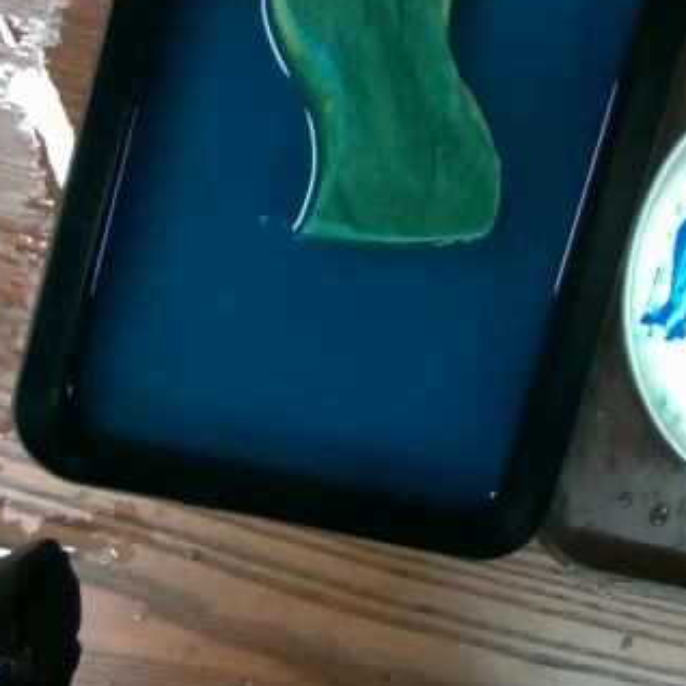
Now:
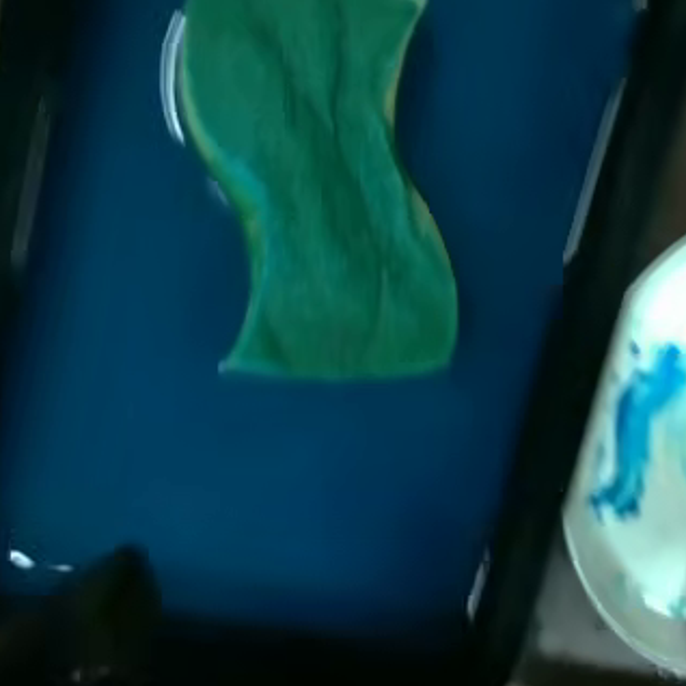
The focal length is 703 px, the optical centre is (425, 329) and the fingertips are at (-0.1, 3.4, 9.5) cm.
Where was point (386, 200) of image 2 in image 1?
[442, 86]
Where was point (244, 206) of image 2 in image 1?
[323, 90]
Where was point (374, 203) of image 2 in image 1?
[431, 90]
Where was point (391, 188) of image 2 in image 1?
[447, 76]
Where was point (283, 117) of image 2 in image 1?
[360, 12]
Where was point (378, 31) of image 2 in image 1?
out of view
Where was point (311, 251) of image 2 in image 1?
[380, 127]
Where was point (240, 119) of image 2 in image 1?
[324, 13]
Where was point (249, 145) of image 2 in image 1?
[330, 35]
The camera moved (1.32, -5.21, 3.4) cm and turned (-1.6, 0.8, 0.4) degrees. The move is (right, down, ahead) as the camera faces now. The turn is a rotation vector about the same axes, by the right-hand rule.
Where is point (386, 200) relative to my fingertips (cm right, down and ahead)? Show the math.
In image 1: (442, 86)
Lens distortion: small
Without the rotation = (442, 86) rotated by (1.6, -0.8, -0.4) degrees = (431, 64)
Shift in y = 64 - 200 = -136 px
Pixels from centre = 64 - 329 = -265 px
Depth = (focal length * move down - pixels from centre * move ahead) / shift = (703 * (-5.21) - (-265) * 3.4) / (-136) = (-3662.63 - (-901)) / (-136) = -2761.63 / (-136) = 20.3 cm
Right of the camera = (x - centre x) * depth / focal length = (386 - 425) * 20.3 / 703 = -1.1 cm
Down from the camera = (y - centre y) * depth / focal length = (200 - 329) * 20.3 / 703 = -3.7 cm
Offset = (right, down, depth) - fingertips = (-1.1, -3.7, 20.3) - (-0.1, 3.4, 9.5) = (-1.0, -7.1, 10.8) cm
Would the fingertips close on that exact spot? no
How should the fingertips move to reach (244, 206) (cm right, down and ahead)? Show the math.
In image 1: (323, 90)
Lens distortion: small
Without the rotation = (323, 90) rotated by (1.6, -0.8, -0.4) degrees = (310, 68)
Shift in y = 68 - 206 = -138 px
Pixels from centre = 68 - 329 = -261 px
Depth = (focal length * move down - pixels from centre * move ahead) / shift = (703 * (-5.21) - (-261) * 3.4) / (-138) = (-3662.63 - (-887.4)) / (-138) = -2775.23 / (-138) = 20.1 cm
Right of the camera = (x - centre x) * depth / focal length = (244 - 425) * 20.1 / 703 = -5.2 cm
Down from the camera = (y - centre y) * depth / focal length = (206 - 329) * 20.1 / 703 = -3.5 cm
Offset = (right, down, depth) - fingertips = (-5.2, -3.5, 20.1) - (-0.1, 3.4, 9.5) = (-5.1, -6.9, 10.6) cm
Would the fingertips close on that exact spot? no
